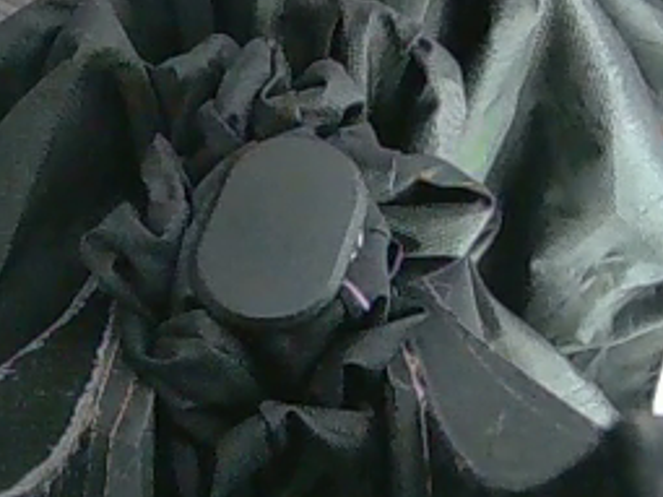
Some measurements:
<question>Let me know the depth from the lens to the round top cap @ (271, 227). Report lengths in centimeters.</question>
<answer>10.5 cm.</answer>
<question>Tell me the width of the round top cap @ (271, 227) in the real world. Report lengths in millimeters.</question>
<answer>16 mm.</answer>
